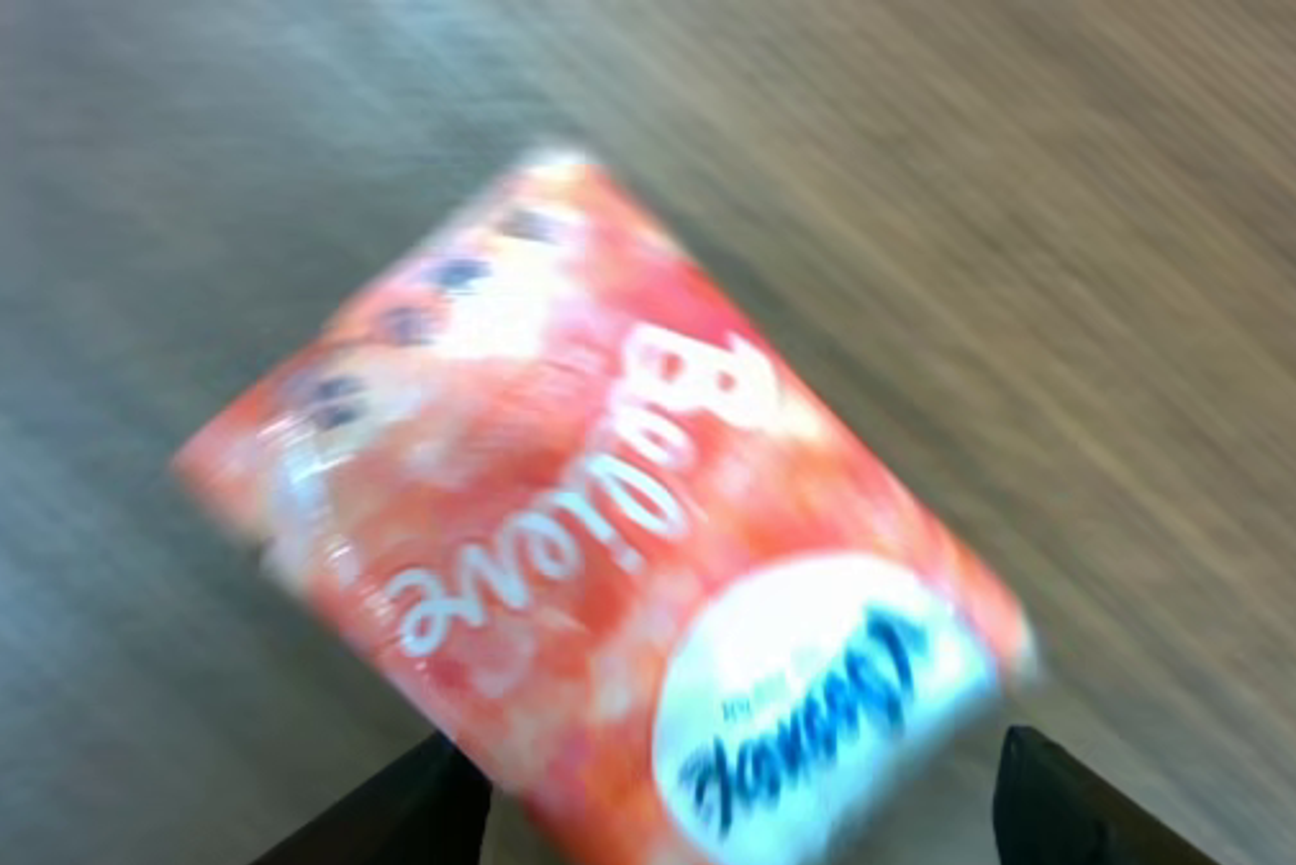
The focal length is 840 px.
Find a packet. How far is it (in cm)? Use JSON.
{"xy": [553, 488], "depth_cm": 7.7}
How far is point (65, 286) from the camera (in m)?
0.106
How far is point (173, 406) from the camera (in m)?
0.106
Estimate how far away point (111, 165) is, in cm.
10.8
